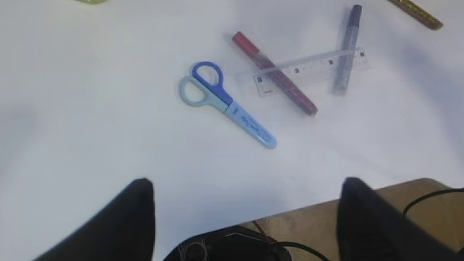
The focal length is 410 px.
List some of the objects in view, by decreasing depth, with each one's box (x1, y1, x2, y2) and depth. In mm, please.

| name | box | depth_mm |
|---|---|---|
| grey marker | [333, 5, 362, 96] | 502 |
| clear plastic ruler | [253, 48, 369, 97] | 496 |
| red marker | [232, 32, 317, 116] | 465 |
| blue scissors | [179, 61, 276, 149] | 434 |

